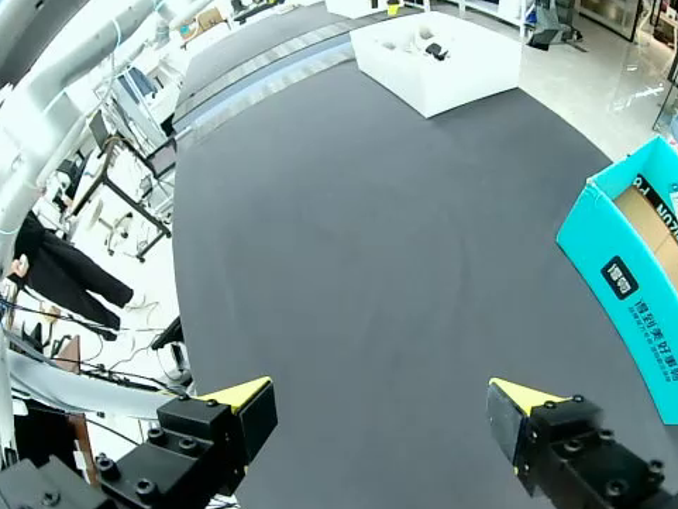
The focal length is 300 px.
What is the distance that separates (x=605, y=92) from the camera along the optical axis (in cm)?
149.7

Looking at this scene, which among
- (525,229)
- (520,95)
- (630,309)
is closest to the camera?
(630,309)

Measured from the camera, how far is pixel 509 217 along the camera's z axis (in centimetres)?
44.1

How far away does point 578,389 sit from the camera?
0.930 feet

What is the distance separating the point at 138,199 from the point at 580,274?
7.756 ft

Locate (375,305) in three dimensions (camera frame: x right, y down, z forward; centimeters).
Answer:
(5.5, 7.7, 44.1)

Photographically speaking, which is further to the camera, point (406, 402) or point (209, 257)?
point (209, 257)

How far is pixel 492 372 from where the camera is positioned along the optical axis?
1.123 feet

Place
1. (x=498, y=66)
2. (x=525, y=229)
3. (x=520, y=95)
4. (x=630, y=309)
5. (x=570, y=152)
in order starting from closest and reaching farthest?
(x=630, y=309) < (x=525, y=229) < (x=570, y=152) < (x=498, y=66) < (x=520, y=95)

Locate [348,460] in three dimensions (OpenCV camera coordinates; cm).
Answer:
(0.4, 28.8, 34.4)

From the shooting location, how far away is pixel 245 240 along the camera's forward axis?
588 mm

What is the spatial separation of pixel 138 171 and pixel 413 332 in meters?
2.502

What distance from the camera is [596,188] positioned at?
0.851ft

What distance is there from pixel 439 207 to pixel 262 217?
0.350 m

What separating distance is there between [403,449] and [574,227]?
0.407m

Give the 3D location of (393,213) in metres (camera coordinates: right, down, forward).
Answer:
(0.095, -0.072, 0.510)

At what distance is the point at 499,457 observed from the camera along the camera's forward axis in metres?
0.283

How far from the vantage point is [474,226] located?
45.3 centimetres

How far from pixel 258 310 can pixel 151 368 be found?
1.546 m

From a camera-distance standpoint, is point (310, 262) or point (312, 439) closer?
point (312, 439)

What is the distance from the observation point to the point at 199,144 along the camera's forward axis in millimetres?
879

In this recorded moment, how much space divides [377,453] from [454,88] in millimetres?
718
